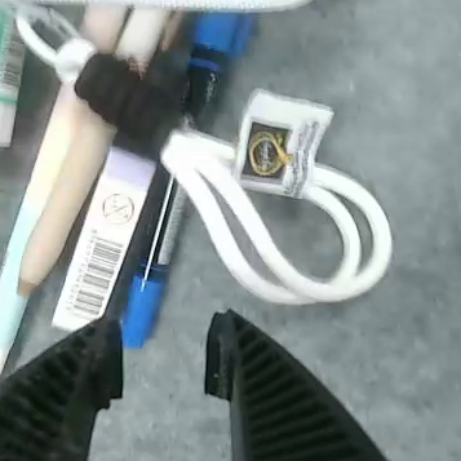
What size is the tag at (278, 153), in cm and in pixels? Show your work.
Real size ≈ 2.8 cm
Opposite edges: (269, 192), (292, 98)
Size in pixels = sqrt((292 - 269)^2 + (192 - 98)^2) = 97 px
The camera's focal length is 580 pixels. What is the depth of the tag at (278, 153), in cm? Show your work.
Distance from the camera = focal length * real size / size in pixels = 580 * 2.8 / 97 = 16.7 cm
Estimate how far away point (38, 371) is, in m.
0.11
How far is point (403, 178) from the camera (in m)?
0.20
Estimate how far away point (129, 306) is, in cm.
19.9
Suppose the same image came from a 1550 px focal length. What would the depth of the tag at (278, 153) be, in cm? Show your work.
Distance from the camera = focal length * real size / size in pixels = 1550 * 2.8 / 97 = 44.7 cm
